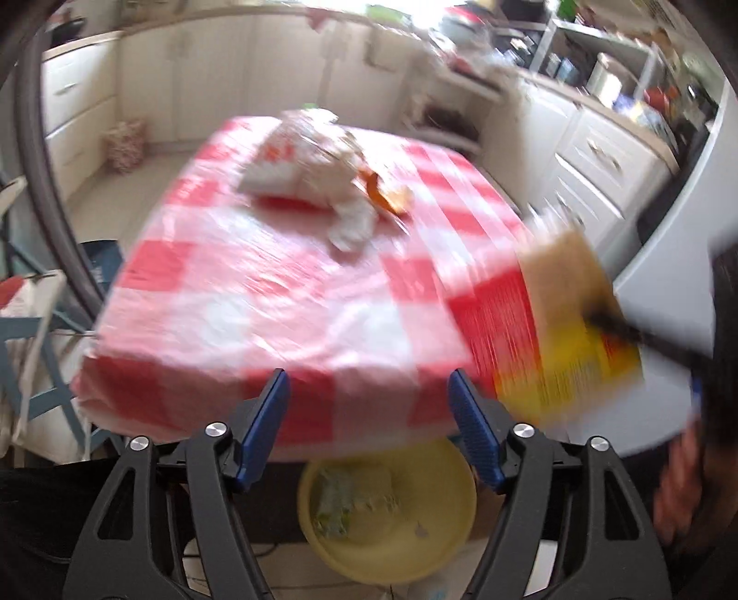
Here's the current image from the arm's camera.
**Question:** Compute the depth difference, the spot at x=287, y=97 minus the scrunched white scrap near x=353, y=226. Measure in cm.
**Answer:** 79.2 centimetres

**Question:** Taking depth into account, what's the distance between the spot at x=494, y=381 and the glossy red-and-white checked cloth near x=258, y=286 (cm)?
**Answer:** 18.5 centimetres

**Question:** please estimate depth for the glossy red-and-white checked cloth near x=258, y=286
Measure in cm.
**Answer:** 19.8 centimetres

